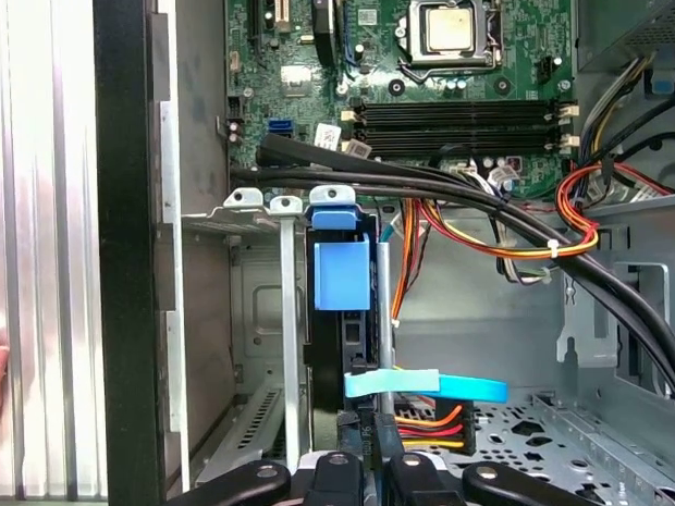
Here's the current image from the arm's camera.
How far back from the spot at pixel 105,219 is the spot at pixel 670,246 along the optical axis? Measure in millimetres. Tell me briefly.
Roughly 65 millimeters.
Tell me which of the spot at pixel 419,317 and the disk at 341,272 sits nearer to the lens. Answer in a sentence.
The disk at 341,272 is nearer.
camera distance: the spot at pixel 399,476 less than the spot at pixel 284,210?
Yes.
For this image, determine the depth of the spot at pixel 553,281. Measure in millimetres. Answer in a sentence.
It's roughly 319 millimeters from the lens.
